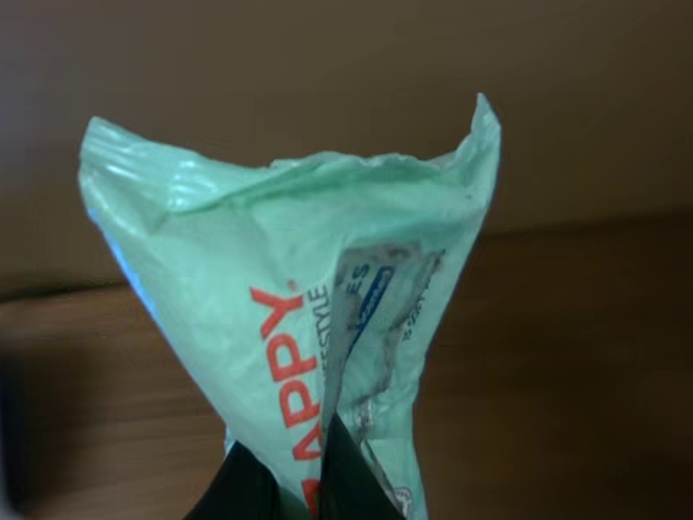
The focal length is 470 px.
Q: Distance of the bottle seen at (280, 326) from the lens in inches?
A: The camera can't see the bottle from here.
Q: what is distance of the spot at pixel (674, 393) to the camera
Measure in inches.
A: 16.4 inches
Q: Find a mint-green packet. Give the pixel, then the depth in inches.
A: (275, 291), 2.7 inches
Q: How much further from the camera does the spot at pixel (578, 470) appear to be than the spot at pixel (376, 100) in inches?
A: 4.6 inches
